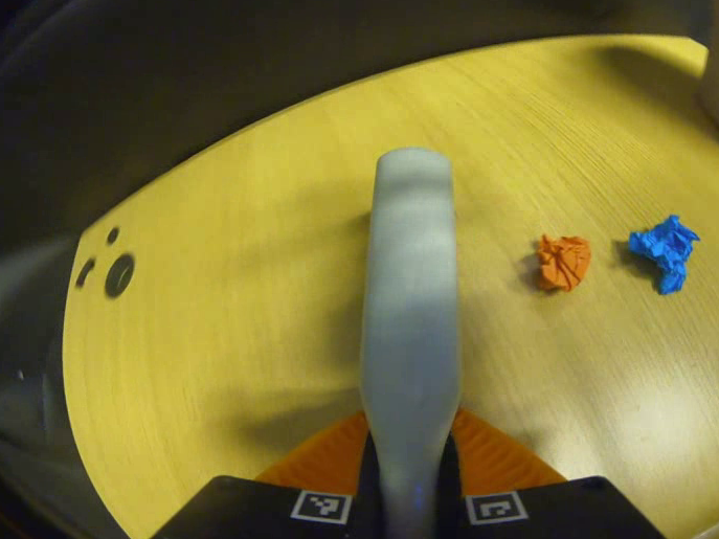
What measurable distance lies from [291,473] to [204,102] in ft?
1.207

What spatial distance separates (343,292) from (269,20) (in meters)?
0.284

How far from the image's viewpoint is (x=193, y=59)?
231 mm

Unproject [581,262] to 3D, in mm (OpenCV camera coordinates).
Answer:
(117, -4, 150)

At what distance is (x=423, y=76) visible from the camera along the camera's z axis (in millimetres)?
273

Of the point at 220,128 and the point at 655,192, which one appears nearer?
the point at 655,192

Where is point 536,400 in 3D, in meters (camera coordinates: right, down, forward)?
(0.084, 0.075, 0.137)

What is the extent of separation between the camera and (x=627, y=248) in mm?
150

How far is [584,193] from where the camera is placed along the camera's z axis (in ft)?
0.568

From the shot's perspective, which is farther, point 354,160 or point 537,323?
point 354,160

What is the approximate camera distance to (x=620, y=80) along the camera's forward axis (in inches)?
8.08

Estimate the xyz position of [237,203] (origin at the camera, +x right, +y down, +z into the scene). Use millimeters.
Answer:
(-103, -60, 259)

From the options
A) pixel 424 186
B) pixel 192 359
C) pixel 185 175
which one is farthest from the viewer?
pixel 185 175

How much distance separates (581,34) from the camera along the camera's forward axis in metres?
0.260

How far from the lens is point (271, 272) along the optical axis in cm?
21.8

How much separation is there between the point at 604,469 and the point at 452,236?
158mm

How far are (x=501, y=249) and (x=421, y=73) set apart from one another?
0.234m

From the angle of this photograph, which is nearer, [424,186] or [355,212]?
[424,186]

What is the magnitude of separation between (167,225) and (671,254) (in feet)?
1.282

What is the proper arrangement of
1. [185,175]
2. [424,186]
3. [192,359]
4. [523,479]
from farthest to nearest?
[185,175] > [192,359] > [424,186] > [523,479]

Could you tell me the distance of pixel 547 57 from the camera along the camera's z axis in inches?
9.63

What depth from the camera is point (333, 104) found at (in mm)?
288

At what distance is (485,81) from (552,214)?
175 millimetres
